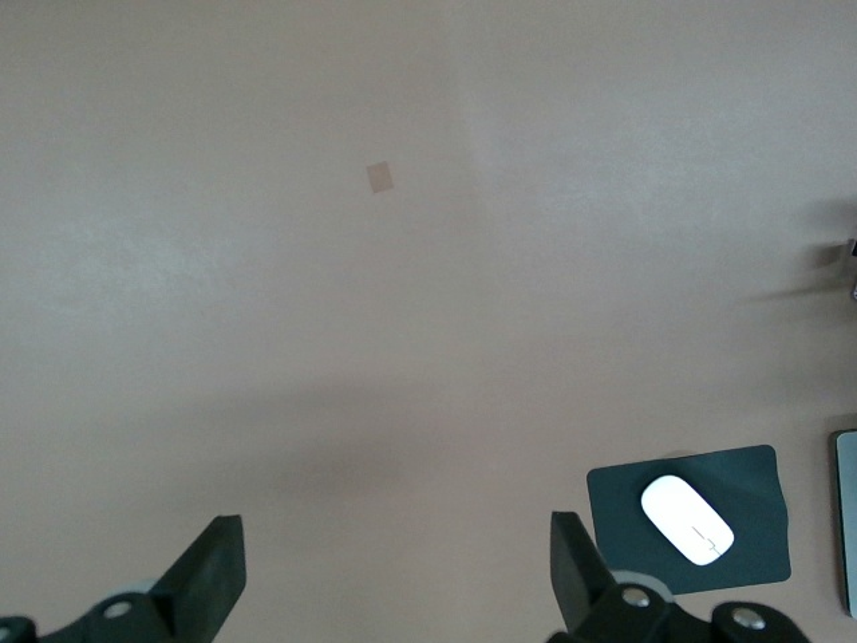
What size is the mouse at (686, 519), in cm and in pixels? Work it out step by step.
True span ≈ 11.1 cm
Opposite edges: (650, 483), (722, 555)
Span in pixels = √((722 - 650)² + (555 - 483)²) = 102 px
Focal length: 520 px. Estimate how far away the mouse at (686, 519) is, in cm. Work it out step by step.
Depth = focal length × true span / span in pixels = 520 × 11.1 / 102 = 56.6 cm
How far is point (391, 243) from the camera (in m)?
0.567
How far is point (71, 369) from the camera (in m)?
0.605
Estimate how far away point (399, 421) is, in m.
0.587
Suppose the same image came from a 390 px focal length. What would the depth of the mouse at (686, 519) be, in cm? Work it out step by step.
Depth = focal length × true span / span in pixels = 390 × 11.1 / 102 = 42.4 cm
